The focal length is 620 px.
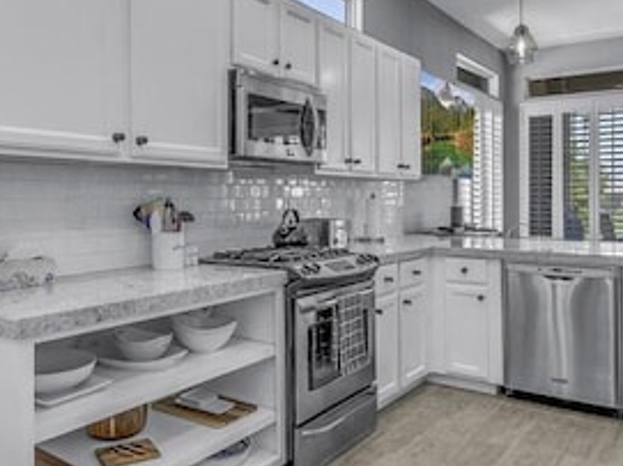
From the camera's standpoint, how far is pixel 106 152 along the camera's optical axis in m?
2.20

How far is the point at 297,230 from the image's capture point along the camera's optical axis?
142 inches

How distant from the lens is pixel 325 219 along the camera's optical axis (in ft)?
12.9

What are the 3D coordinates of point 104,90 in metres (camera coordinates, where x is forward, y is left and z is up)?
(2.18, 0.76, 0.52)

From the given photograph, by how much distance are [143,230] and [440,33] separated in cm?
422

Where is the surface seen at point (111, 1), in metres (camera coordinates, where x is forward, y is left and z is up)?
(2.19, 0.74, 0.86)

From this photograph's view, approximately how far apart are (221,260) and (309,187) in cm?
122

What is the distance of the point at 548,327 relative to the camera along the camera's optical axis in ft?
12.4

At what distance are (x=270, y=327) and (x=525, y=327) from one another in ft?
6.17

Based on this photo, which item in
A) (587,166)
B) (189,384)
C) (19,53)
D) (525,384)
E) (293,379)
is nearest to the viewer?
(19,53)

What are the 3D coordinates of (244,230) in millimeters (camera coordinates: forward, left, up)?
(3448, 389, 19)

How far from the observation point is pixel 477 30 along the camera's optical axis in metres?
6.72

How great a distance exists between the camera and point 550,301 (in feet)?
12.4

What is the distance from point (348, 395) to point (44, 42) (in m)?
2.07

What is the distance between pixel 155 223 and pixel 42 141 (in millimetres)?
724

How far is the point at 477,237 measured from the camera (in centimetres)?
509

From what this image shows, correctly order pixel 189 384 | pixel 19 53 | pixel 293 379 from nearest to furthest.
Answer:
pixel 19 53
pixel 189 384
pixel 293 379

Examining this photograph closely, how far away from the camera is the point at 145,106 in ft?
7.74

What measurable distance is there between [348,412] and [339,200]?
1677 mm

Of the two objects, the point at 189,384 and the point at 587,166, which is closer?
the point at 189,384

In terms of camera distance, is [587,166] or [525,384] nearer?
[525,384]

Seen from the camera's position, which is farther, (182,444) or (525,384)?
(525,384)

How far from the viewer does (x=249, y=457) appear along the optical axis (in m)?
2.60
